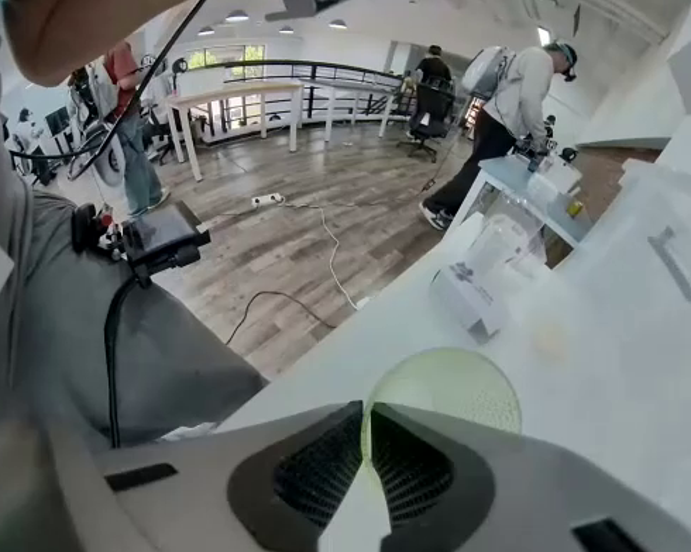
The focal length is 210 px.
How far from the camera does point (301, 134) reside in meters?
2.884

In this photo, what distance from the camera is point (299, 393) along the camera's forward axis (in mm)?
195

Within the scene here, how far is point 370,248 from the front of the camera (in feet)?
4.883

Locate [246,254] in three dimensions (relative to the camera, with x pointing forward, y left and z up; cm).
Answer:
(132.1, 63.1, 14.7)

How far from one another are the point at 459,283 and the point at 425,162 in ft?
10.687

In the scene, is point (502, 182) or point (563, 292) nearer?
point (563, 292)

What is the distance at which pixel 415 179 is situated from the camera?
2.406 meters

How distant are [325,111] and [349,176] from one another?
91.83 inches

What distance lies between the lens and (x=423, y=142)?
10.212ft

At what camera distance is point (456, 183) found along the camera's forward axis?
1.555 meters

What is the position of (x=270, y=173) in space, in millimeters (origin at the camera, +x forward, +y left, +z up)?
(2022, 750, 1018)

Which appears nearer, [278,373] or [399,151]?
[278,373]

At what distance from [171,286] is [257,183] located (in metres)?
1.197

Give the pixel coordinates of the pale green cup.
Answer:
(456, 386)

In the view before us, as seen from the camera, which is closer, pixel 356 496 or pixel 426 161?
pixel 356 496

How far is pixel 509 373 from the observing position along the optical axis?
22.5 cm

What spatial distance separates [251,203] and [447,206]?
1.625 metres

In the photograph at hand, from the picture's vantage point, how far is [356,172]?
2255 mm
